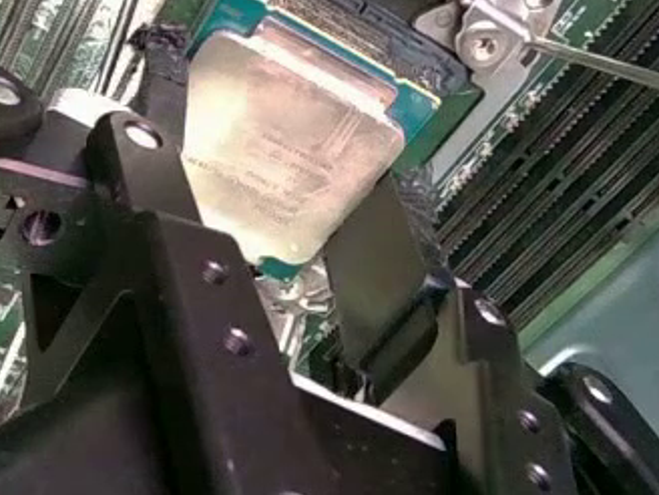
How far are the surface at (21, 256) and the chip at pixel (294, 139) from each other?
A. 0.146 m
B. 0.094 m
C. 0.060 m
C
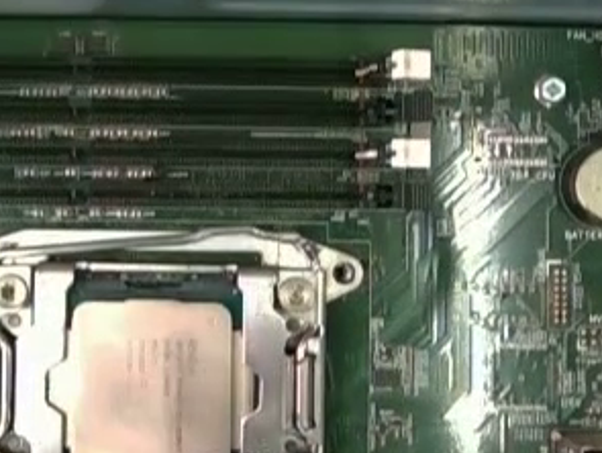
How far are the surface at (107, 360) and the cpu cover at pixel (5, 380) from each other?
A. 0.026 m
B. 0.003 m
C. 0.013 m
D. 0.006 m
A
